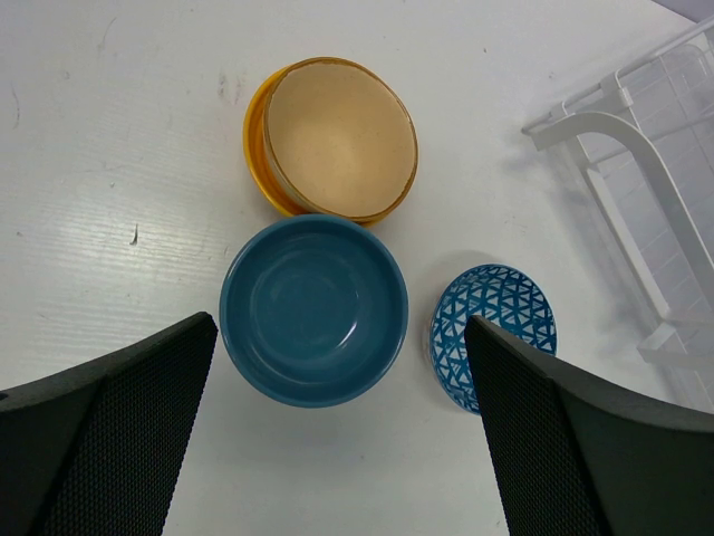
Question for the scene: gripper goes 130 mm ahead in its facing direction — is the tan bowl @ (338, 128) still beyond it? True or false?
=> true
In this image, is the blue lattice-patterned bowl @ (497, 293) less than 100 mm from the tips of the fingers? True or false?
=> false
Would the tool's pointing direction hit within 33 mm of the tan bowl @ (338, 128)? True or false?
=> false
